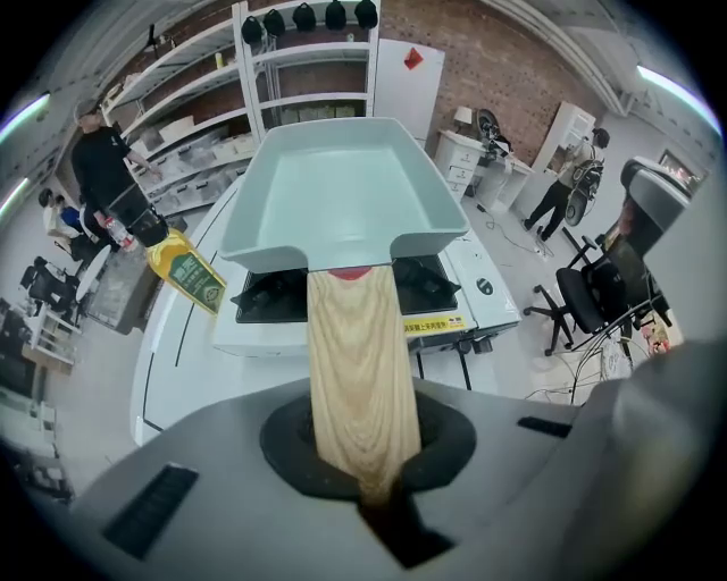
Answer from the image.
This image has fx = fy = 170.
Query: Depth check: which is nearer the camera, the stove at (461,289) or the pale green square pan at (341,193)? Answer in a sentence.
Result: Of the two, the stove at (461,289) and the pale green square pan at (341,193), the one nearest the camera is the pale green square pan.
Query: Depth check: which is nearer the camera, the black burner grate at (273,296) or the spot at pixel (220,370)? Answer in a sentence.
Result: Of the two, the black burner grate at (273,296) and the spot at pixel (220,370), the one nearest the camera is the black burner grate at (273,296).
Query: Depth check: which is nearer the camera, the spot at pixel (485,227) or the spot at pixel (462,266)? Answer in a sentence.
Result: Of the two, the spot at pixel (485,227) and the spot at pixel (462,266), the one nearest the camera is the spot at pixel (462,266).
Query: Depth check: which is nearer the camera, the spot at pixel (465,358) or the spot at pixel (265,337)? Answer in a sentence.
Result: Of the two, the spot at pixel (465,358) and the spot at pixel (265,337), the one nearest the camera is the spot at pixel (265,337).
